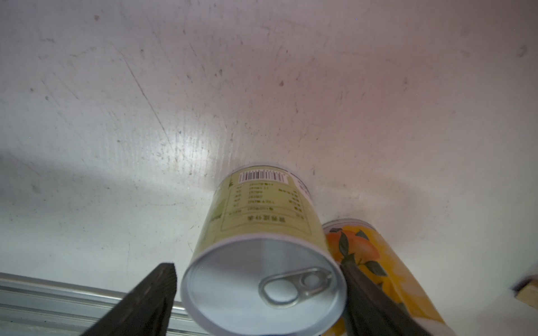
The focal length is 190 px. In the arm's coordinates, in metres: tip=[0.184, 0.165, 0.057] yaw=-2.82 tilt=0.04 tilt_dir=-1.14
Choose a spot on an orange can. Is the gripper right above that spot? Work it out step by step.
Orange can: at (378, 262)
Spot straight below the gripper: (262, 275)
Gap right in the picture ≈ 0.070 m
Gap up in the picture ≈ -0.009 m (measured in the arm's xy plane; from this camera angle, the point appears above the landing spot)
Picture right, in the arm's axes = (cos(yaw), sin(yaw)) = (cos(-2.82), sin(-2.82)) = (-0.949, -0.316)
Picture up, in the arm's axes = (-sin(yaw), cos(yaw)) = (0.316, -0.949)
Move = gap right * picture right + gap up * picture up = 0.070 * (-0.949, -0.316) + (-0.009) * (0.316, -0.949) = (-0.069, -0.014) m
New position = tip + move = (0.184, 0.165) + (-0.069, -0.014) = (0.115, 0.151) m
Distance to move = sqrt((-0.069)^2 + (-0.014)^2) = 0.070 m
Lined up (within 0.02 m)? 0.070 >= 0.02, so no
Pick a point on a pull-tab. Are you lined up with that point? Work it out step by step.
Pull-tab: at (294, 287)
Spot straight below the gripper: (262, 275)
Gap right in the picture ≈ 0.014 m
Gap up in the picture ≈ 0.010 m (measured in the arm's xy plane; from this camera angle, the point appears below the landing spot)
Picture right, in the arm's axes = (cos(yaw), sin(yaw)) = (cos(-2.82), sin(-2.82)) = (-0.949, -0.316)
Picture up, in the arm's axes = (-sin(yaw), cos(yaw)) = (0.316, -0.949)
Move = gap right * picture right + gap up * picture up = 0.014 * (-0.949, -0.316) + 0.010 * (0.316, -0.949) = (-0.010, -0.014) m
New position = tip + move = (0.184, 0.165) + (-0.010, -0.014) = (0.174, 0.151) m
Distance to move = sqrt((-0.010)^2 + (-0.014)^2) = 0.017 m
Lined up (within 0.02 m)? 0.017 < 0.02, so yes
